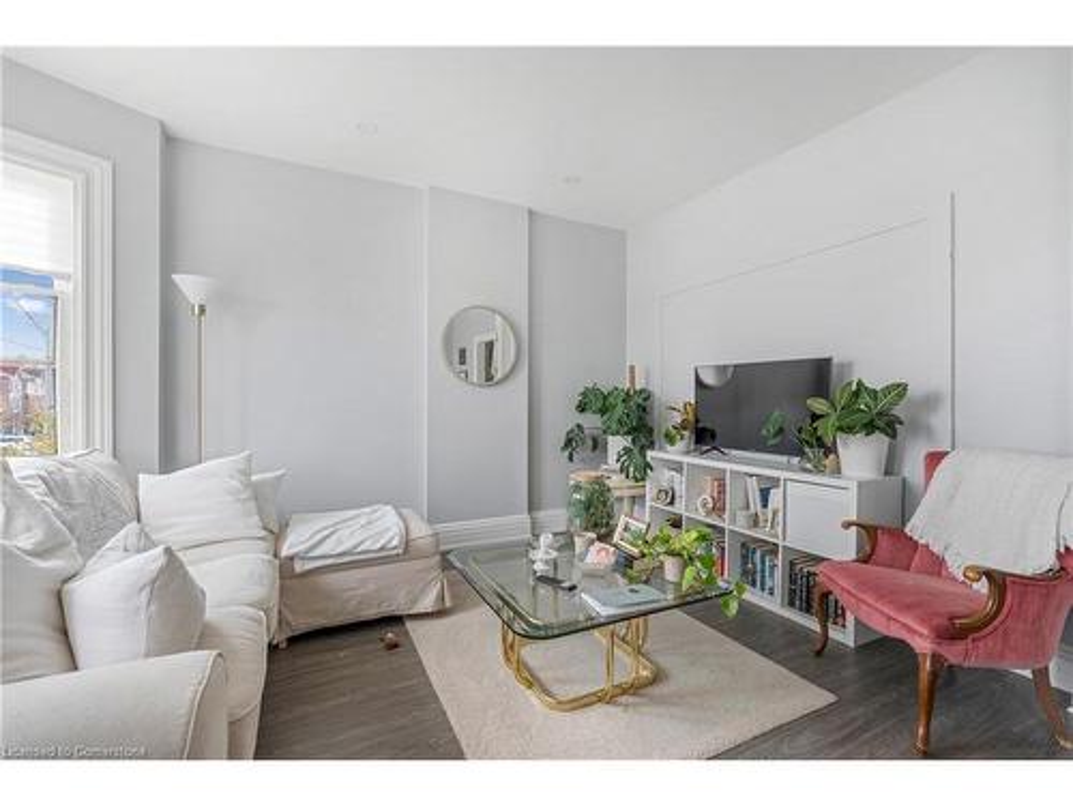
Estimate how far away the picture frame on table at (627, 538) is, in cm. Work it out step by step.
Opposite edges: (636, 518), (624, 552)
Real size ≈ 15.6 cm
Apparent size = sqrt((636 - 624)^2 + (552 - 518)^2) = 36 px
Focal length ≈ 490 px
Depth = focal length * real size / apparent size = 490 * 15.6 / 36 = 212.3 cm
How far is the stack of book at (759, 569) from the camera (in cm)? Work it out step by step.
Opposite edges: (759, 541), (760, 593)
Real size ≈ 28.8 cm
Apparent size = sqrt((760 - 759)^2 + (593 - 541)^2) = 52 px
Depth = focal length * real size / apparent size = 490 * 28.8 / 52 = 271.4 cm
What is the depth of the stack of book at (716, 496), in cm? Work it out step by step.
Opposite edges: (717, 476), (717, 517)
Real size ≈ 25.1 cm
Apparent size = 517 - 476 = 41 px
Depth = focal length * real size / apparent size = 490 * 25.1 / 41 = 300.0 cm
